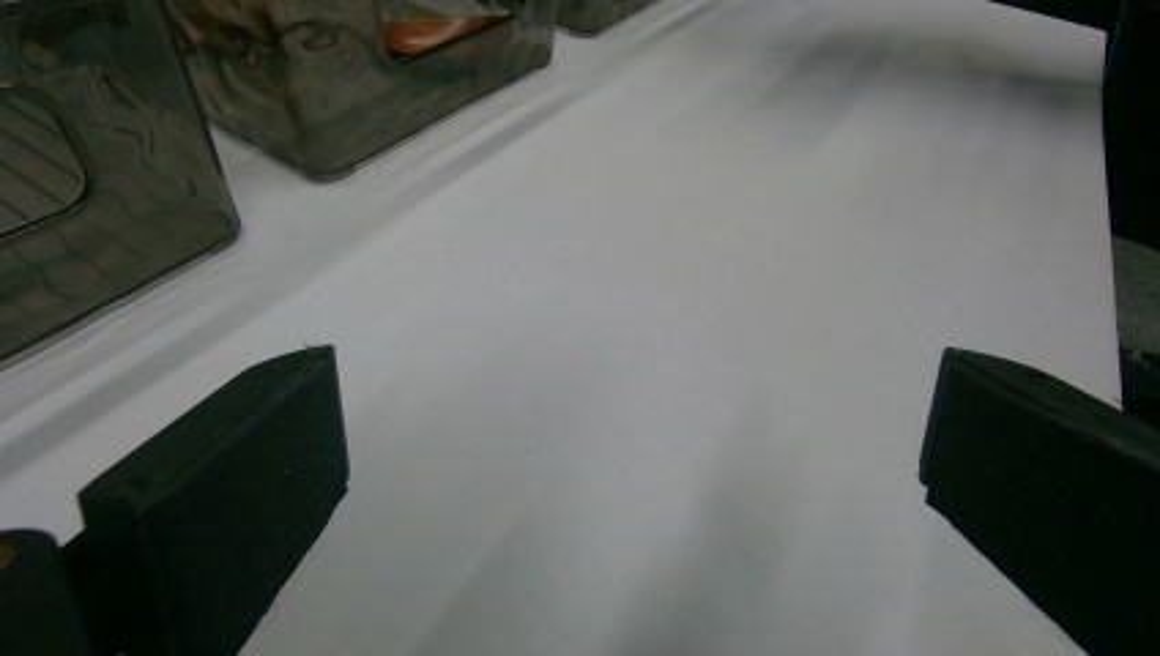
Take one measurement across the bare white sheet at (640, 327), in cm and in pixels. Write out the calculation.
Real size ≈ 32.7 cm
Opposite edges: (80, 327), (1112, 327)
Size in the image = 1112 − 80 = 1032 px
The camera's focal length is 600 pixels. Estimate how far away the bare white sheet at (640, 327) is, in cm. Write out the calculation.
Depth = focal length × real size / size in the image = 600 × 32.7 / 1032 = 19.0 cm
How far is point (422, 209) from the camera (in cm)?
21.1
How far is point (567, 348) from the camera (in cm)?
17.6
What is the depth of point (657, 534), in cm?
14.0
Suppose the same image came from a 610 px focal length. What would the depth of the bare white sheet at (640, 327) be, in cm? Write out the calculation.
Depth = focal length × real size / size in the image = 610 × 32.7 / 1032 = 19.3 cm
